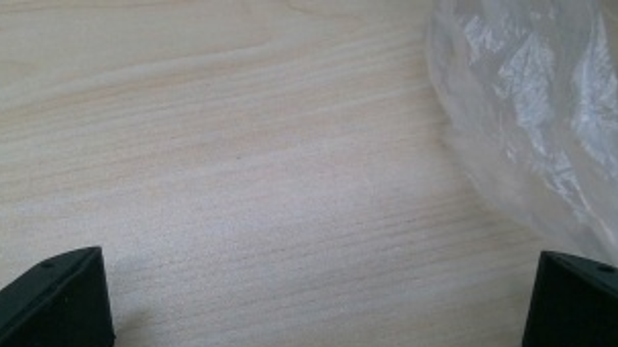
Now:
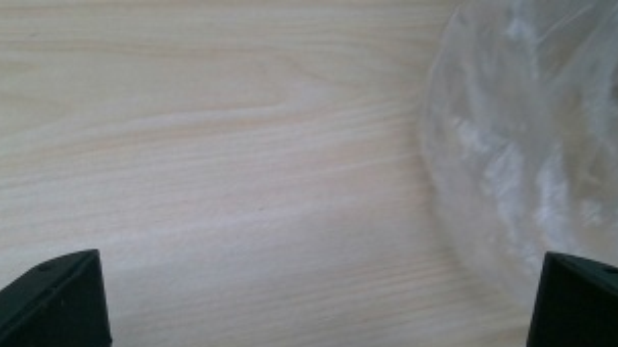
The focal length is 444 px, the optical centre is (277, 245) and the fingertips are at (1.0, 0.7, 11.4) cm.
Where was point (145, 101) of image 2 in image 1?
[115, 53]
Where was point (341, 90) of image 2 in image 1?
[336, 24]
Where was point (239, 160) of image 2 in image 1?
[216, 106]
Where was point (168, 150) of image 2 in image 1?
[137, 101]
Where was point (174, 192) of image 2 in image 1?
[142, 145]
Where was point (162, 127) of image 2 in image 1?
[131, 78]
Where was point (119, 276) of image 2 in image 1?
[92, 234]
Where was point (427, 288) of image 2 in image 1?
[439, 238]
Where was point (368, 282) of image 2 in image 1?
[365, 233]
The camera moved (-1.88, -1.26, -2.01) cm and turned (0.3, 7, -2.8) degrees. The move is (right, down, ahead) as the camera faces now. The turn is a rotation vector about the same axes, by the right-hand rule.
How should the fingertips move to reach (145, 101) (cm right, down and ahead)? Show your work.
Match in image 1: (115, 53)
Lens distortion: small
With the camera's turn undone = (115, 53) rotated by (-0.3, -7, 2.8) degrees = (61, 36)
Parallax in x = 61 − 145 = -84 px
Pixels from centre = 61 − 277 = -216 px
Depth = (focal length × move right − pixels from centre × move ahead) / parallax = (444 × (-1.88) − (-216) × (-2.01)) / (-84) = (-834.72 − 434.16) / (-84) = -1268.88 / (-84) = 15.1 cm
Right of the camera = (x − centre x) × depth / focal length = (145 − 277) × 15.1 / 444 = -4.5 cm
Down from the camera = (y − centre y) × depth / focal length = (101 − 245) × 15.1 / 444 = -4.9 cm
Offset = (right, down, depth) − fingertips = (-4.5, -4.9, 15.1) − (1.0, 0.7, 11.4) = (-5.5, -5.6, 3.7) cm
Between the fingers? no
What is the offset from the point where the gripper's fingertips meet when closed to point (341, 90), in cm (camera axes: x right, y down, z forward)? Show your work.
Match in image 1: (336, 24)
Lens distortion: small
With the camera's turn undone = (336, 24) rotated by (-0.3, -7, 2.8) degrees = (292, 31)
Parallax in y = 31 − 90 = -59 px
Pixels from centre = 31 − 245 = -214 px
Depth = (focal length × move down − pixels from centre × move ahead) / parallax = (444 × (-1.26) − (-214) × (-2.01)) / (-59) = (-559.44 − 430.14) / (-59) = -989.58 / (-59) = 16.8 cm
Right of the camera = (x − centre x) × depth / focal length = (341 − 277) × 16.8 / 444 = 2.4 cm
Down from the camera = (y − centre y) × depth / focal length = (90 − 245) × 16.8 / 444 = -5.9 cm
Offset = (right, down, depth) − fingertips = (2.4, -5.9, 16.8) − (1.0, 0.7, 11.4) = (1.4, -6.6, 5.4) cm
Between the fingers? no
